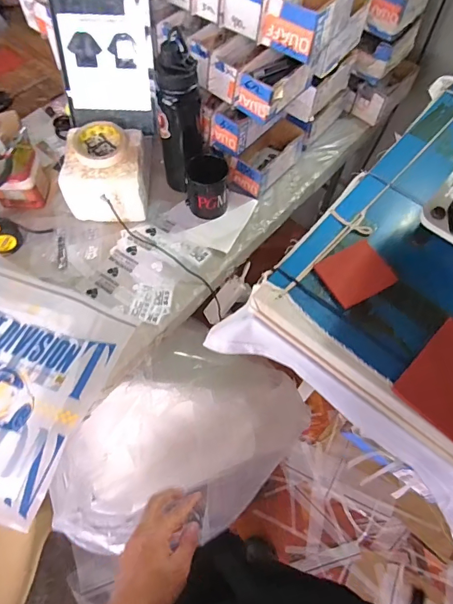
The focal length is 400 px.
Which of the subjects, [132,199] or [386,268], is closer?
[386,268]

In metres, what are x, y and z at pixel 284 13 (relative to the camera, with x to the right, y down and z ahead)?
(0.091, -0.448, 0.645)

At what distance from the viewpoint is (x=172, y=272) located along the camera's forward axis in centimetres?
76.5

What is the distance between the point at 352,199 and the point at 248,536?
3.415ft

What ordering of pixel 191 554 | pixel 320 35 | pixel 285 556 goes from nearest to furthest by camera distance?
pixel 191 554 → pixel 320 35 → pixel 285 556

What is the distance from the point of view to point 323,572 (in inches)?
46.03

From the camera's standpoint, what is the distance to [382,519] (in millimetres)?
1219

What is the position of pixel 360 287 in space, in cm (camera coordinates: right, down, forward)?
(18.2, -1.9, 54.3)

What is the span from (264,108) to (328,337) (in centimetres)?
42.8

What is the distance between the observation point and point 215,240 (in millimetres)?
799

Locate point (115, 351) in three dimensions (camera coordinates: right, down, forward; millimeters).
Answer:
(-188, 85, 687)

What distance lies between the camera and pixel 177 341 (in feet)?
3.149

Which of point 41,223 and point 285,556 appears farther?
point 285,556

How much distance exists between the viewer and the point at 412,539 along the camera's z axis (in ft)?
3.951

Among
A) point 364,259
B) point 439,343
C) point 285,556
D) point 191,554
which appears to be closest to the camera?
point 191,554

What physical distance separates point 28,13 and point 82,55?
1.108 feet

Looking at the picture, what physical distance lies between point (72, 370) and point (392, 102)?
3.247 ft

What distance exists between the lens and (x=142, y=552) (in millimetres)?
442

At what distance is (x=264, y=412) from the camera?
85.3 cm

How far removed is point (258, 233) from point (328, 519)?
94.4 cm

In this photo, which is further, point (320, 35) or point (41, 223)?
point (41, 223)

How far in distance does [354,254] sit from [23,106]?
2.915 ft

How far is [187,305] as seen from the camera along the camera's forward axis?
2.420 feet
